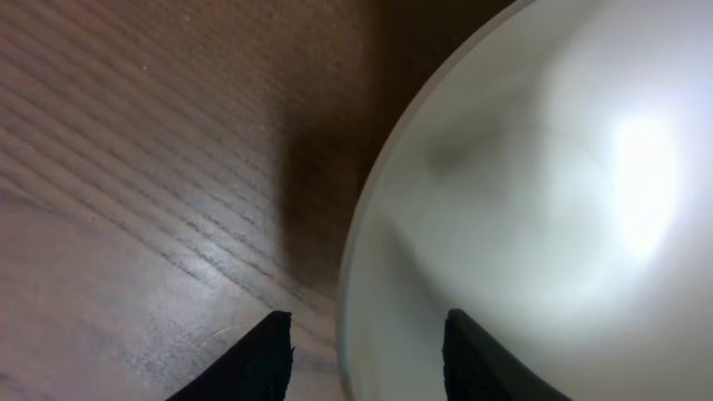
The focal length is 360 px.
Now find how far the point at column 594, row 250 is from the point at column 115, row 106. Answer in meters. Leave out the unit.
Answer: 0.191
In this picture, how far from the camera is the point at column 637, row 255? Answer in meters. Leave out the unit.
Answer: 0.152
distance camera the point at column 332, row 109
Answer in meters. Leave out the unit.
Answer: 0.134
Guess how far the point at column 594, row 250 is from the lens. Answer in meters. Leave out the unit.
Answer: 0.150
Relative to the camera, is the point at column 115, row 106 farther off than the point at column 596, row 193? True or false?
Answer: False.
